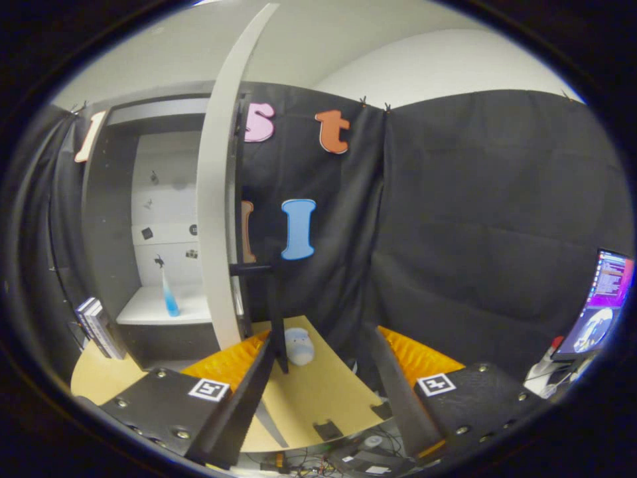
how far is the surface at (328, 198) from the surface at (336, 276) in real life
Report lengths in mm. 473
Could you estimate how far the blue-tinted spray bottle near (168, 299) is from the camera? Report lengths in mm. 439
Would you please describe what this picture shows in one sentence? A fisheye view shows a gripper with orange pads in front of an open cabinet and a light wooden surface, with colourful letters on black curtains behind.
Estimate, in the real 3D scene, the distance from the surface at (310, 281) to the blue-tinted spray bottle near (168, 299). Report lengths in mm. 757
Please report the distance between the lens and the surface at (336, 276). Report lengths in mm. 1157
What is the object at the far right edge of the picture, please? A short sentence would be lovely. It is a lit computer screen.
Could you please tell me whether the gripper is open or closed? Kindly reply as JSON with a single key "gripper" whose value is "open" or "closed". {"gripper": "open"}
